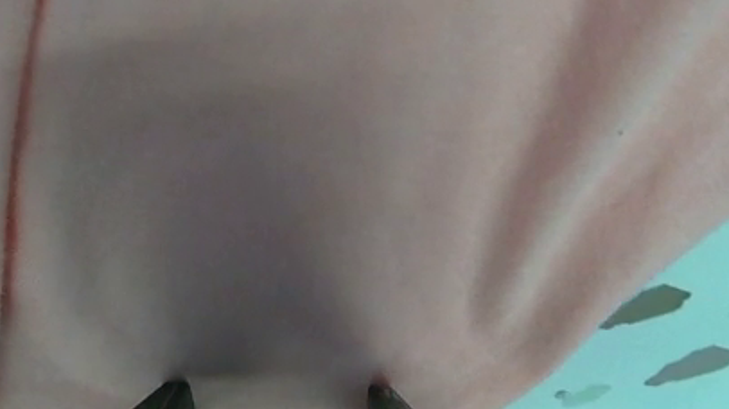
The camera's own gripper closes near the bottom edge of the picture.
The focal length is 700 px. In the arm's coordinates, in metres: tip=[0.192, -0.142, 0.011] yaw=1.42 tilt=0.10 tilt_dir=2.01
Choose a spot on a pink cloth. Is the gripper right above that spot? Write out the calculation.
Pink cloth: pixel (334, 115)
Going straight down, the gripper lands at: (277, 379)
Error right in the image ≈ 0.011 m
Error up in the image ≈ 0.063 m
Image right, in the arm's axes = (cos(yaw), sin(yaw)) = (cos(1.42), sin(1.42)) = (0.150, 0.989)
Image up, in the arm's axes = (-sin(yaw), cos(yaw)) = (-0.989, 0.150)
Move = error right × image right + error up × image up = 0.011 × (0.150, 0.989) + 0.063 × (-0.989, 0.150) = (-0.061, 0.020) m
Goal = tip + move = (0.192, -0.142) + (-0.061, 0.020) = (0.131, -0.122) m
Distance to move = √((-0.061)² + 0.020²) = 0.064 m
Lined up (within 0.02 m)? 0.064 ≥ 0.02, so no
